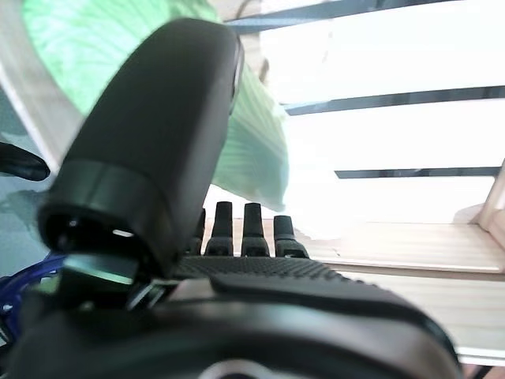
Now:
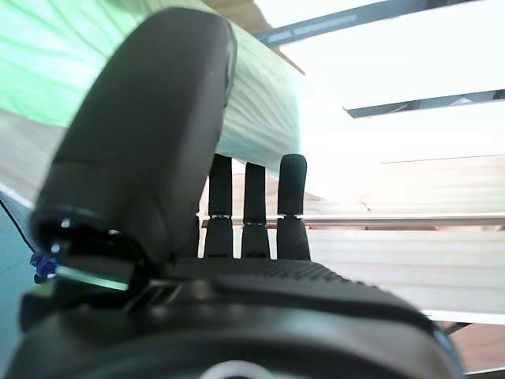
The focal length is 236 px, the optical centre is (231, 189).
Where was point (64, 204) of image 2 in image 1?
on the gripper
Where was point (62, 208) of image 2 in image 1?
on the gripper
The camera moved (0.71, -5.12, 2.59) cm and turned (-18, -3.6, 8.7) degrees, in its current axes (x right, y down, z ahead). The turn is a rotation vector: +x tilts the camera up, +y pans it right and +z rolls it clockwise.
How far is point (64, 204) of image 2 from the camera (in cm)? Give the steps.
Same point in image 1: it moves with the camera, so can't triangulate
Estimated depth ≈ 4.8 cm
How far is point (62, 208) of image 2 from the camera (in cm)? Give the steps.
Same point in image 1: it moves with the camera, so can't triangulate
Estimated depth ≈ 4.8 cm
